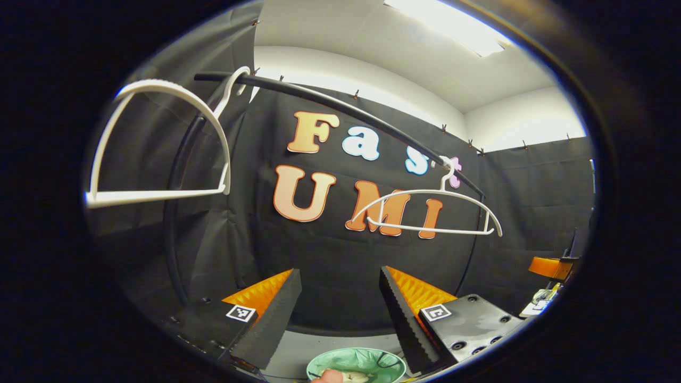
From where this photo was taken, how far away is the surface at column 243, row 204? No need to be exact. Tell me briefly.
Around 839 mm.
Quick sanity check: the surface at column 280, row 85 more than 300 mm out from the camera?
no
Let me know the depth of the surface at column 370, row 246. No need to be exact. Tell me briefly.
Looks like 873 mm.
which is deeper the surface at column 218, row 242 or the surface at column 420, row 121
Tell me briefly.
the surface at column 420, row 121
